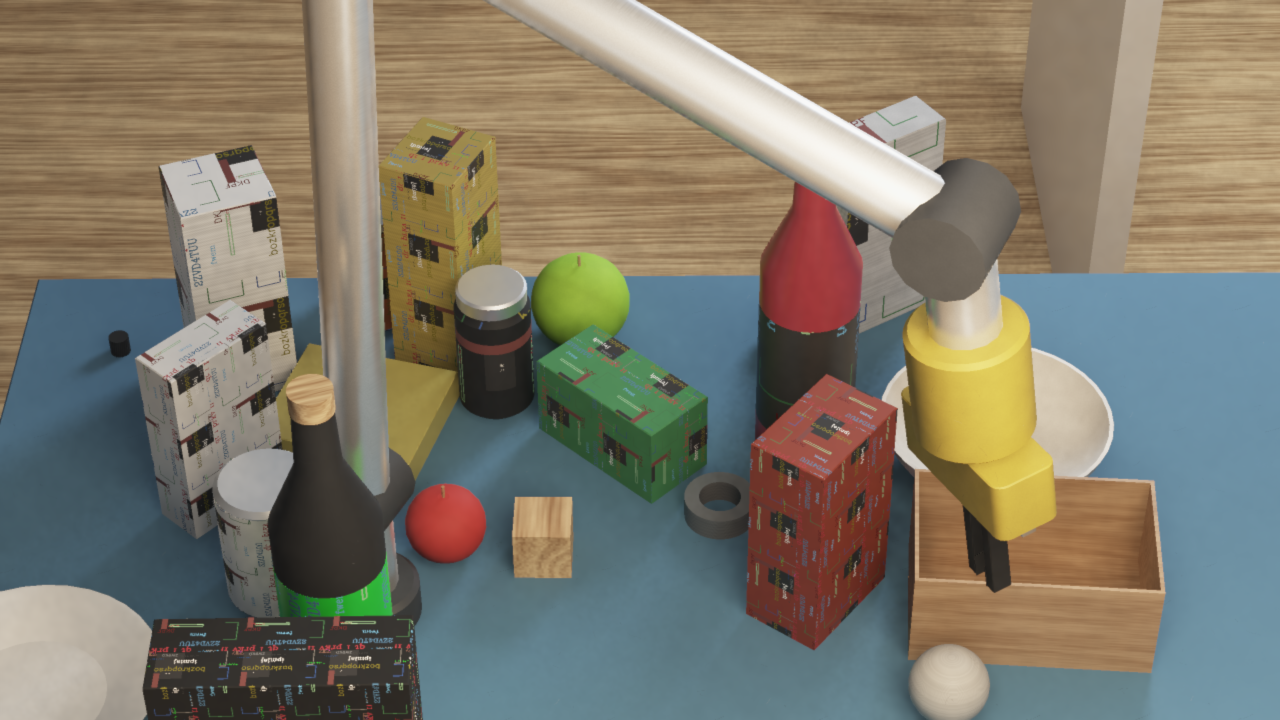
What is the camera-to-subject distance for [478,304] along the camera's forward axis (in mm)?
2016

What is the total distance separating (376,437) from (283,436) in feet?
0.86

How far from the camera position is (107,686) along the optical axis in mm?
1875

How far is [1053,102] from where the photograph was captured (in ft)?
11.10

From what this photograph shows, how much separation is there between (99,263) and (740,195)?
853mm

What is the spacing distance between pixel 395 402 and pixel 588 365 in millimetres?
160

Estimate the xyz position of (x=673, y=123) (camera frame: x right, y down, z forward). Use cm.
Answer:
(4.7, -32.9, 366.2)

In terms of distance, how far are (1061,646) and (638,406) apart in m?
0.37

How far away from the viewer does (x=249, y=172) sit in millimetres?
2021

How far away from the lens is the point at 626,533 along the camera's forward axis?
1.99 m

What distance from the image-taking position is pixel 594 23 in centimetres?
146.9

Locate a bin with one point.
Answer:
(1060, 551)

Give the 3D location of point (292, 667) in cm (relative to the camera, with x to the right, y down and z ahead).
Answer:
(-21.2, 18.8, 160.4)

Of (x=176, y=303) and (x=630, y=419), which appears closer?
(x=630, y=419)

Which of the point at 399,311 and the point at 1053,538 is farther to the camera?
the point at 399,311

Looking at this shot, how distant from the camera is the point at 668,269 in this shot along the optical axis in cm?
341.8

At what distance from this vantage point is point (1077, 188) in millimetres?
3198
